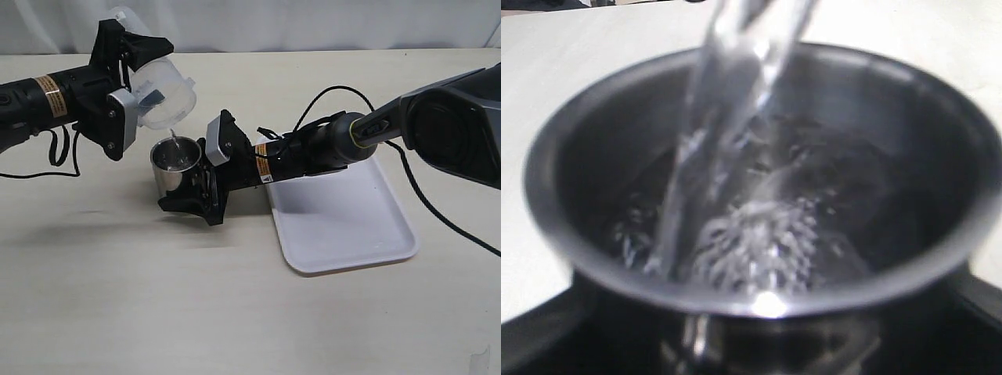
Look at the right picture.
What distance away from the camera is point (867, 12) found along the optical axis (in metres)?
0.41

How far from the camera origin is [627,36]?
0.40 metres

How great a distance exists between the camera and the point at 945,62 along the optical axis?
0.30 meters

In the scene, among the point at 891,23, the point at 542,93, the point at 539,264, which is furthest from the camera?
the point at 891,23

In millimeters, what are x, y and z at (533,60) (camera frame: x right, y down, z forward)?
(-206, -106, 369)

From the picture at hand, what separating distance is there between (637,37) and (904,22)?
0.875ft

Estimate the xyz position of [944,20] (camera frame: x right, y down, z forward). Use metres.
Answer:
(0.187, -0.147, 0.376)

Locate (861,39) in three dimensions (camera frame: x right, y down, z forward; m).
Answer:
(0.100, -0.120, 0.351)

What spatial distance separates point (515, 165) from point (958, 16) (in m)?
0.40

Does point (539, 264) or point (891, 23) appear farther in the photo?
point (891, 23)

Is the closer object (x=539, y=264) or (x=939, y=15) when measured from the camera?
(x=539, y=264)

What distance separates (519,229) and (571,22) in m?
0.35

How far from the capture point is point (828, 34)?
365mm

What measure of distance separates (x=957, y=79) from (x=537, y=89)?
1.063ft

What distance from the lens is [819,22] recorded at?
39.5 centimetres

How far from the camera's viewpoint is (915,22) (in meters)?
0.38

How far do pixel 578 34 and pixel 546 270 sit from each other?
0.33 metres

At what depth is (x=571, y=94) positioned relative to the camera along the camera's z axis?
30.6cm

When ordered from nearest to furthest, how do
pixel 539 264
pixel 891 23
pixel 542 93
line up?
pixel 539 264
pixel 542 93
pixel 891 23

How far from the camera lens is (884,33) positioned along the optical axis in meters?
0.36

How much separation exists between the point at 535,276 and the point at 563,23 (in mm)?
382

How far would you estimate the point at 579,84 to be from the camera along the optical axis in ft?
1.05
